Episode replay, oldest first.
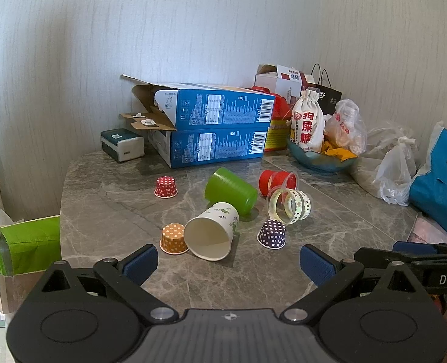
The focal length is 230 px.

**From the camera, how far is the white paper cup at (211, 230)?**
The depth of the white paper cup at (211, 230) is 30.5cm.

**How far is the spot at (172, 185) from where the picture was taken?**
The spot at (172, 185) lies at roughly 46.6cm from the camera.

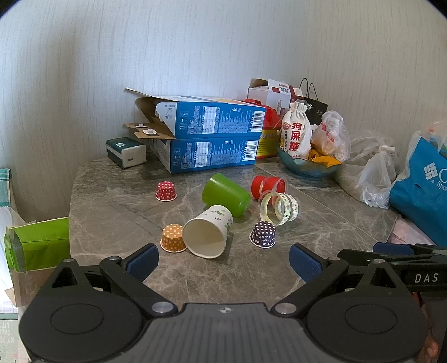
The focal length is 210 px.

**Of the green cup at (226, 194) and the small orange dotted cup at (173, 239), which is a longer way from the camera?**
Of the green cup at (226, 194) and the small orange dotted cup at (173, 239), the one sitting further away is the green cup.

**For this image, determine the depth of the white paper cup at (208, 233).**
The distance from the camera to the white paper cup at (208, 233) is 31.2cm.

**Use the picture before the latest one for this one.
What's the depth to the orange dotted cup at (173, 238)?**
The distance between the lens and the orange dotted cup at (173, 238) is 32.0cm.

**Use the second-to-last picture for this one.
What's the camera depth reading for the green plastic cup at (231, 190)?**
From the look of it, the green plastic cup at (231, 190) is 41.3cm from the camera.

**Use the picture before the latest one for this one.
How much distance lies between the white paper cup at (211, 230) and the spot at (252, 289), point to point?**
A straight line from the white paper cup at (211, 230) to the spot at (252, 289) would be 9.9cm long.

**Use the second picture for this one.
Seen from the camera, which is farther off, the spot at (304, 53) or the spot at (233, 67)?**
Measured from the camera, the farther of the spot at (304, 53) and the spot at (233, 67) is the spot at (304, 53).

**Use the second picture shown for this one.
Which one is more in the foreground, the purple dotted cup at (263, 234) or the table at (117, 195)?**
Between the purple dotted cup at (263, 234) and the table at (117, 195), the lens is nearest to the purple dotted cup.

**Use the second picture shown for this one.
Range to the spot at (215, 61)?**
The spot at (215, 61) appears at a camera distance of 72.7cm.

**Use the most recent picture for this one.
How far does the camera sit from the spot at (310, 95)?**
From where the picture was taken, the spot at (310, 95) is about 102.6cm away.

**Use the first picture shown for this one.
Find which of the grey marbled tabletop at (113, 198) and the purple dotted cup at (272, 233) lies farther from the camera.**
Given the grey marbled tabletop at (113, 198) and the purple dotted cup at (272, 233), the farther one from the lens is the grey marbled tabletop.

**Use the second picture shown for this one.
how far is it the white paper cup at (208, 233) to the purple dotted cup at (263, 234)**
The 3D distance between the white paper cup at (208, 233) and the purple dotted cup at (263, 234) comes to 10.6cm.

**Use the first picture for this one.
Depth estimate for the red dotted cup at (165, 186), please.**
Looking through the camera, the red dotted cup at (165, 186) is about 45.7cm away.

